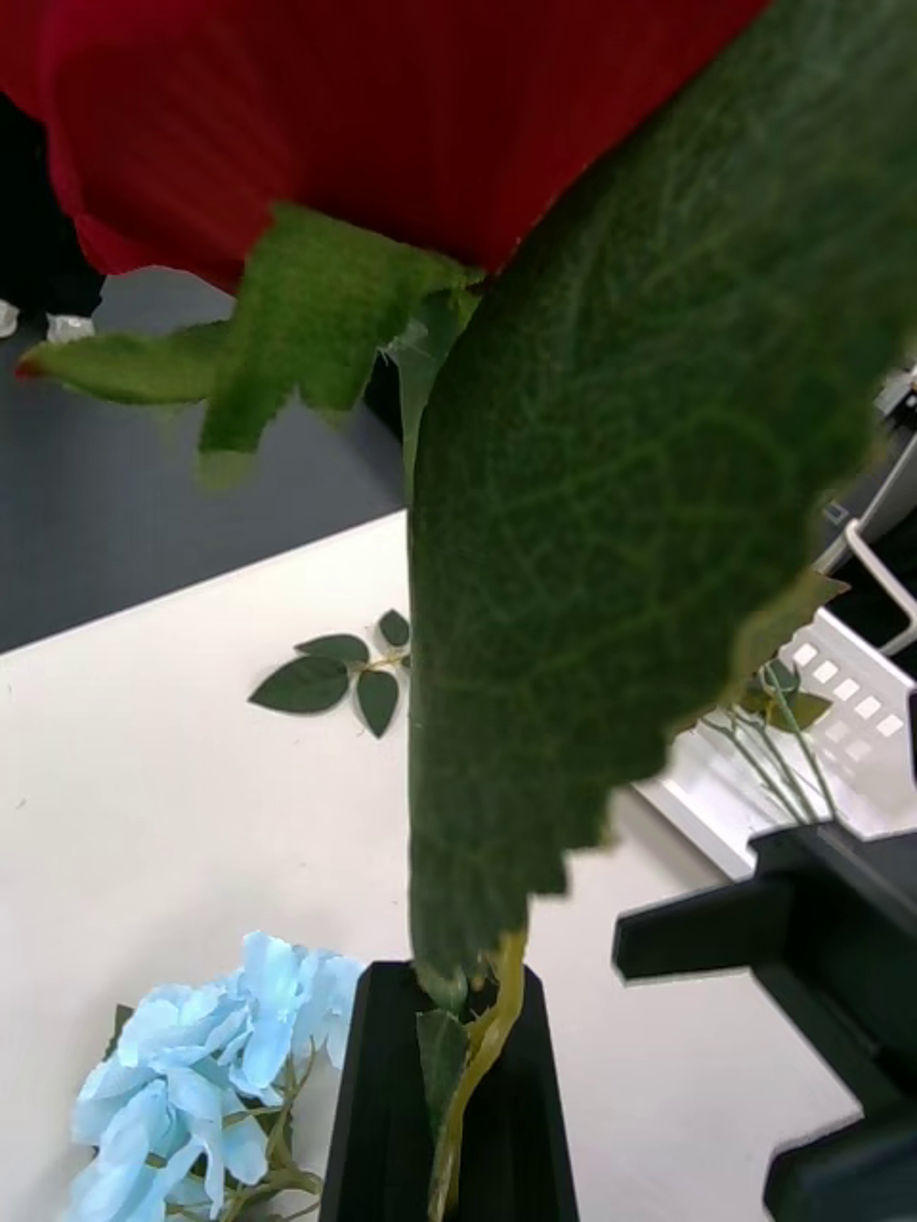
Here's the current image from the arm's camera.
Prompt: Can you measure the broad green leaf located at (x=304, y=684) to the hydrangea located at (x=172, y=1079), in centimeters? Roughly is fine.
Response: 29

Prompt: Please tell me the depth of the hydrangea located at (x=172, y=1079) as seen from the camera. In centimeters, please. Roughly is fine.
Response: 30

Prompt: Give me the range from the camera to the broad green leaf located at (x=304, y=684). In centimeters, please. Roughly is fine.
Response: 55

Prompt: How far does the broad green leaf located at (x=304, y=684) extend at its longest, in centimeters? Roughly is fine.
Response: 6

